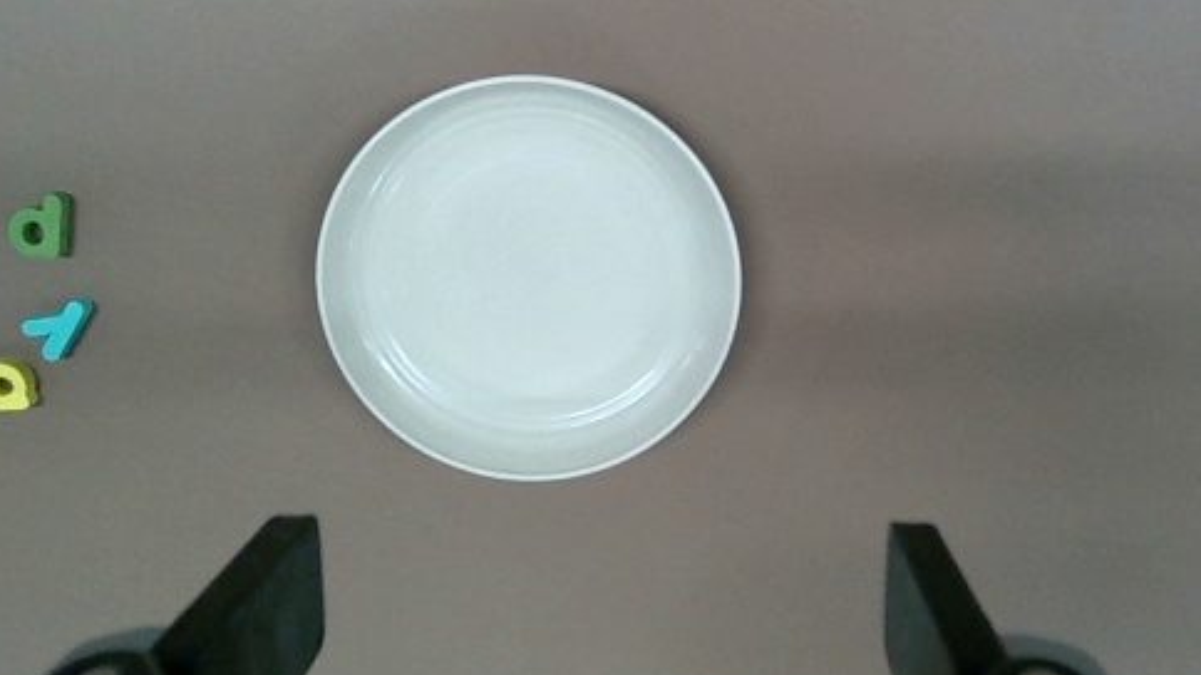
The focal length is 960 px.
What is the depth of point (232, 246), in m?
0.468
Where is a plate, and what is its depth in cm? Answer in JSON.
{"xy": [529, 264], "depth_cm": 46.8}
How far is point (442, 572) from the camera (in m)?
0.506
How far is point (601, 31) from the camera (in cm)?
44.9
